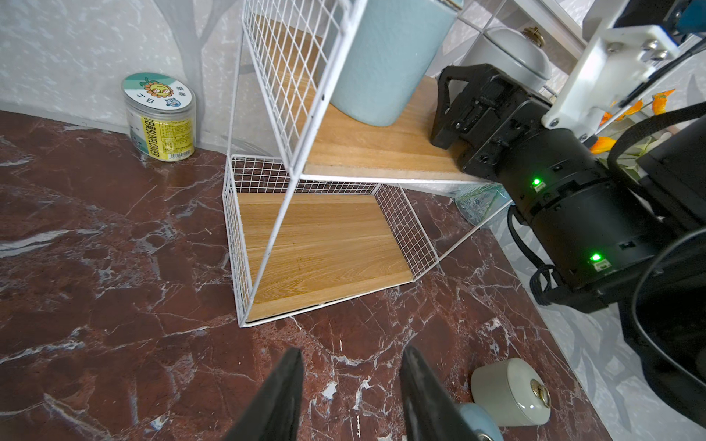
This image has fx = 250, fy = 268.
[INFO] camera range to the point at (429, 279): 49.7 cm
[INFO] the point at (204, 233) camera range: 34.7 cm
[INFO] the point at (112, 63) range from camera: 33.8 cm
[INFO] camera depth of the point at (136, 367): 24.4 cm
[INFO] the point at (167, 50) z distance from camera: 34.3 cm
